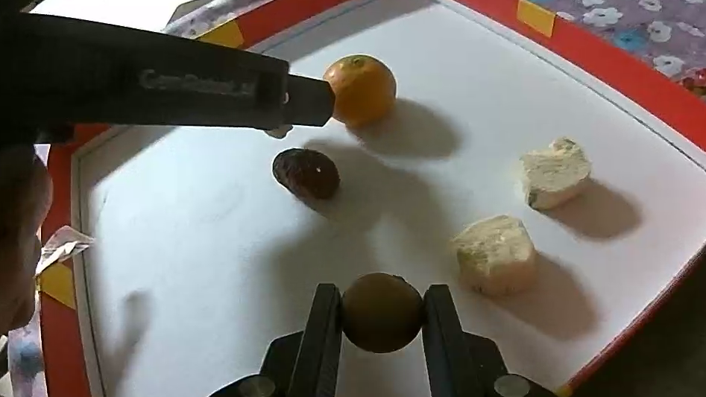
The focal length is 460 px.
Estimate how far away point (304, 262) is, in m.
0.168
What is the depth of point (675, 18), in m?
0.242
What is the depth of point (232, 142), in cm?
22.4
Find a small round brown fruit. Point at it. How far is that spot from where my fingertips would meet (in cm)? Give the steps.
Where the fingertips would meet: pixel (377, 311), depth ~ 12.9 cm
Small round brown fruit: pixel (383, 312), depth ~ 11.0 cm
Forward = object depth - fingertip depth = 11.0 - 12.9 = -1.9 cm
Right of the fingertips ~ 0.1 cm
Down from the fingertips ~ -0.5 cm
Distance = sqrt(forward**2 + right**2 + down**2) = sqrt((-1.9)**2 + 0.1**2 + (-0.5)**2) = 2.0 cm
